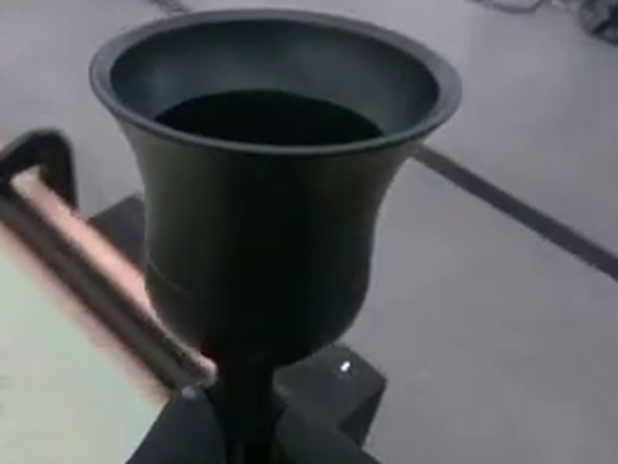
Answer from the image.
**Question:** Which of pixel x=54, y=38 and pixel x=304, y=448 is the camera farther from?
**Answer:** pixel x=54, y=38

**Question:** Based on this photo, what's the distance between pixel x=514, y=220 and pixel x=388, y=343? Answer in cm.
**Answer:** 57

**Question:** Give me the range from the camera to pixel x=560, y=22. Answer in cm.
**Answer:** 290

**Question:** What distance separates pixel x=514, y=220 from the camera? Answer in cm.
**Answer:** 203

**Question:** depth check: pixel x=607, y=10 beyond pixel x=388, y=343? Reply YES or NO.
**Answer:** YES

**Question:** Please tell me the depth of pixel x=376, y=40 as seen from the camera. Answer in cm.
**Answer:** 10

